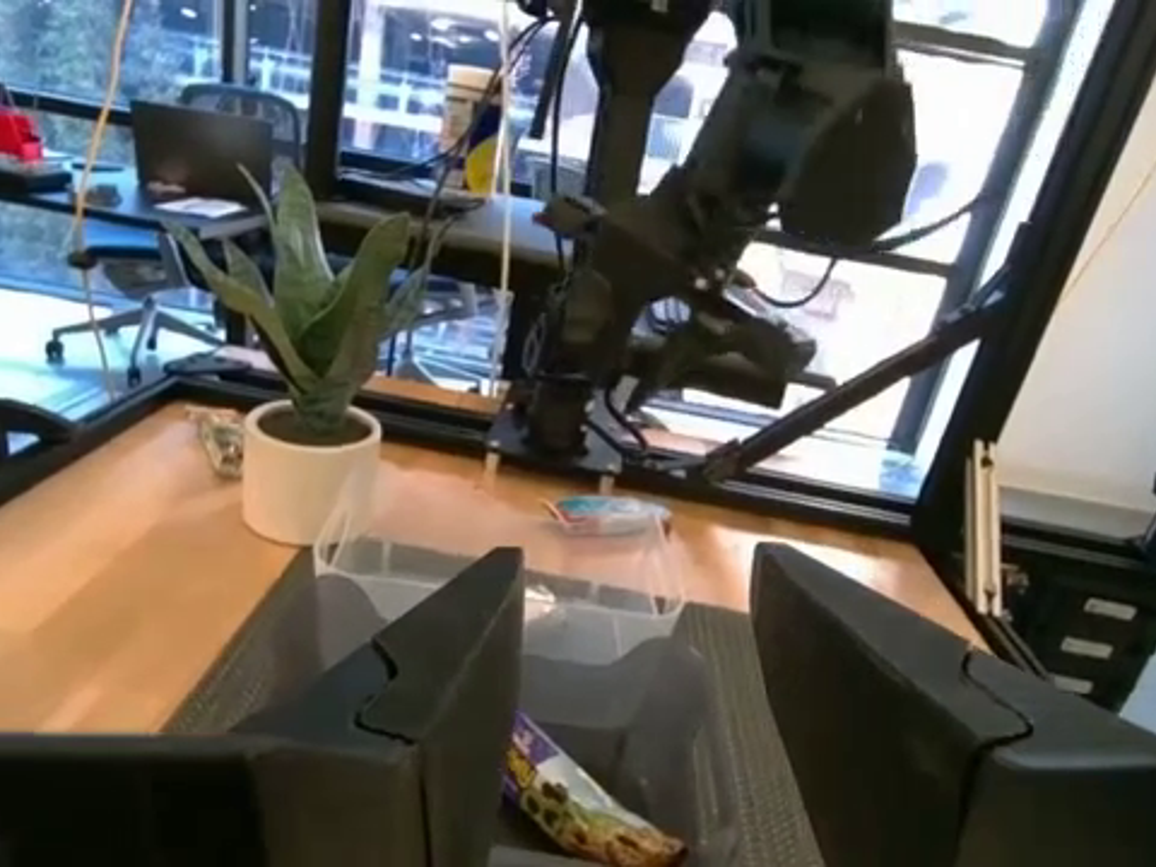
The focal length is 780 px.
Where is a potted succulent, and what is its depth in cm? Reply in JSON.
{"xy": [328, 314], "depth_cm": 49.1}
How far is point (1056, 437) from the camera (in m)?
3.269
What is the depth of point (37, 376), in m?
2.775
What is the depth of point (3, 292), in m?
3.521
